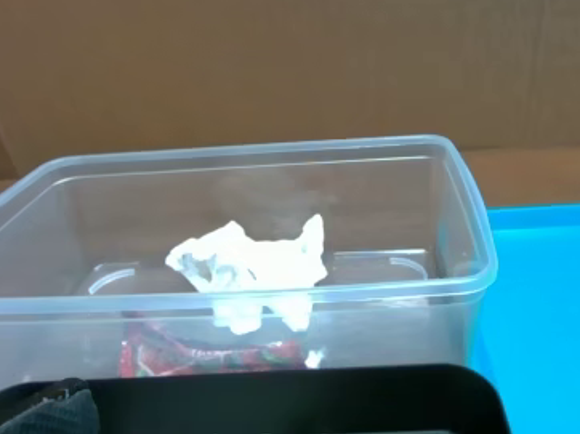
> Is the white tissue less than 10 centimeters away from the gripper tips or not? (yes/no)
no
